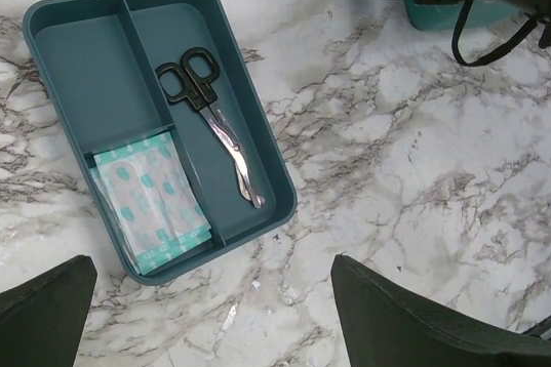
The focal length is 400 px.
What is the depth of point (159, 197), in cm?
31.8
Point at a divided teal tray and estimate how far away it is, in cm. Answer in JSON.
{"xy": [99, 44], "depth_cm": 31.6}
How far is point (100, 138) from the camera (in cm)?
31.0
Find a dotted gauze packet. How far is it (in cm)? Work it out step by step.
Position in the image: (162, 223)
Edges: (128, 146), (176, 257)
Apparent span = sqrt((176 - 128)**2 + (257 - 146)**2) = 121 px
Actual span ~ 9.5 cm
Depth = focal length * actual span / apparent span = 400 * 9.5 / 121 = 31.4 cm
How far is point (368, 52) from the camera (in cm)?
43.6
